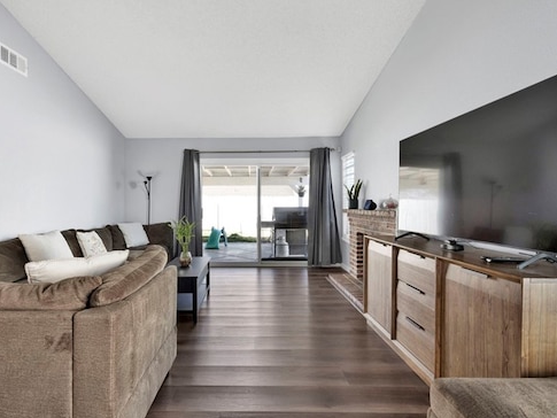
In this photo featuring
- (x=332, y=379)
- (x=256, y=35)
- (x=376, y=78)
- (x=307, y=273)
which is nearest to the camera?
(x=332, y=379)

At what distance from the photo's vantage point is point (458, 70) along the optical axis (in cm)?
235

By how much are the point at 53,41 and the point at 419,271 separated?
13.8 feet

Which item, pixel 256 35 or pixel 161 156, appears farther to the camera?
pixel 161 156

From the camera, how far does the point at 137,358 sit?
4.24 ft

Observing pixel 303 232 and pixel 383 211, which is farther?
pixel 303 232

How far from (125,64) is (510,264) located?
410cm

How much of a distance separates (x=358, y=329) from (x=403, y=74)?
2629 millimetres

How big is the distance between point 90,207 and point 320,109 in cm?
382

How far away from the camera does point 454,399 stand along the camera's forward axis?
3.35ft

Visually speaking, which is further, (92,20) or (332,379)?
(92,20)

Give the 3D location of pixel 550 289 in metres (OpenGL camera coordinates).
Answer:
(1.06, -0.32, -1.26)

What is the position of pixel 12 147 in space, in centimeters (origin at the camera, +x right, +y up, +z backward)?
(-260, 60, -262)

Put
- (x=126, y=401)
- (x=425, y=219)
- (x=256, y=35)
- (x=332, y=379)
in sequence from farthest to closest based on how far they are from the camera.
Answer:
(x=256, y=35)
(x=425, y=219)
(x=332, y=379)
(x=126, y=401)

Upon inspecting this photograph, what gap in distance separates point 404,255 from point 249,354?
4.59 feet

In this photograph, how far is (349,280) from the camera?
4467 mm

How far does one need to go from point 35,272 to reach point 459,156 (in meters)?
2.55

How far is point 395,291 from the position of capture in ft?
7.96

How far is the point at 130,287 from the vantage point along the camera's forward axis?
127 cm

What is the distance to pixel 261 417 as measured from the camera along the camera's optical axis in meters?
1.59

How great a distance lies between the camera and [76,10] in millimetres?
2638

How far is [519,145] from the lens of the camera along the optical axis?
5.24ft

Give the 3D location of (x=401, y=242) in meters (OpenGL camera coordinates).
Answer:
(0.95, -0.27, -2.40)
